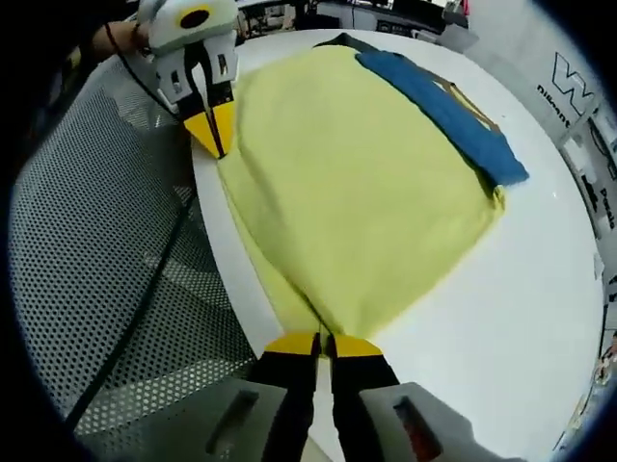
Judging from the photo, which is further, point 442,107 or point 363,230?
point 442,107

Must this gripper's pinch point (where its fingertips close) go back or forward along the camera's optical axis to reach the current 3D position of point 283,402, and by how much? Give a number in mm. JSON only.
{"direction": "back", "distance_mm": 80}

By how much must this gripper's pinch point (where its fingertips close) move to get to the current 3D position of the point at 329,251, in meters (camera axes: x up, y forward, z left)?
(0.048, 0.006, 0.005)

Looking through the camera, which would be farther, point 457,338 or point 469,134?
point 469,134

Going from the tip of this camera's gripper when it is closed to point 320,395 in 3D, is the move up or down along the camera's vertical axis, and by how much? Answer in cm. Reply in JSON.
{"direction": "down", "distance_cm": 4.6}

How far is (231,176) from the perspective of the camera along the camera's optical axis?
0.15 metres

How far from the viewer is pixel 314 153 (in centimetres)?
15.9

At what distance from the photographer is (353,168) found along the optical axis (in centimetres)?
15.6

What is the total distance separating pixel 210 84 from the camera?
11.7 centimetres

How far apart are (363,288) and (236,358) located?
10.2cm

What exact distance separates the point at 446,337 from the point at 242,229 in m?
0.17

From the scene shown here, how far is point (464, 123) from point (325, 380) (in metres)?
0.33

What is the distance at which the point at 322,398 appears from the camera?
0.341 feet

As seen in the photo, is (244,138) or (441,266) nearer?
(441,266)

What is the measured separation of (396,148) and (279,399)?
0.656ft

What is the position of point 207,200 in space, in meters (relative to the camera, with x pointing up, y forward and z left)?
(0.033, 0.145, 0.091)

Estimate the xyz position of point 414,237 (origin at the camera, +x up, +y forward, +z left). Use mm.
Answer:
(3, 141, -70)

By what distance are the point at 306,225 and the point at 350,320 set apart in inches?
2.75

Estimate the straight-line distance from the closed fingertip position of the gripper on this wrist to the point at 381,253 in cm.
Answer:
5.6

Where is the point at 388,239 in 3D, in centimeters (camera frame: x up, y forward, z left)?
(0.1, 13.9, -4.8)

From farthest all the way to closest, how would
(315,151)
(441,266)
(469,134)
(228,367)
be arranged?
(469,134) → (315,151) → (441,266) → (228,367)

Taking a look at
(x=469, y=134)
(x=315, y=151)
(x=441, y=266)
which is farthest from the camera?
(x=469, y=134)

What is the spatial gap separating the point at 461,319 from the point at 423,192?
0.11m

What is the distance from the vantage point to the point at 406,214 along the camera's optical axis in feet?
0.48

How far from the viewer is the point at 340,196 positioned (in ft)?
0.48

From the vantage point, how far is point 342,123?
0.570 ft

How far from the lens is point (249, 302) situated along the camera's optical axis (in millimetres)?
123
